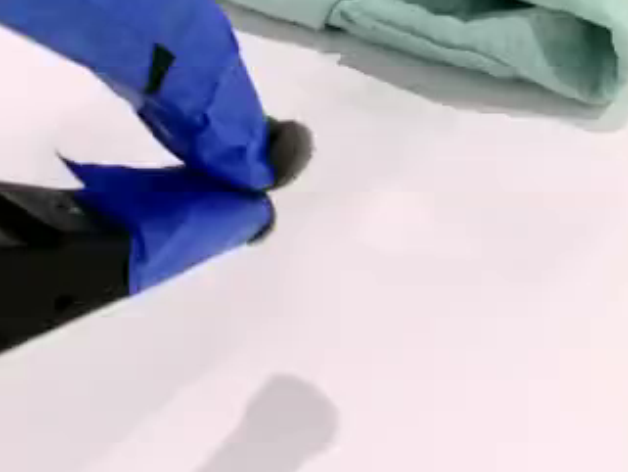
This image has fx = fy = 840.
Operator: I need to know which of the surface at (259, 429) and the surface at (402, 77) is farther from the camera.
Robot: the surface at (402, 77)
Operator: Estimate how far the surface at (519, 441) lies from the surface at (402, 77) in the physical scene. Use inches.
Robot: about 4.3in
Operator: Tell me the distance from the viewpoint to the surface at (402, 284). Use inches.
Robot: about 6.4in
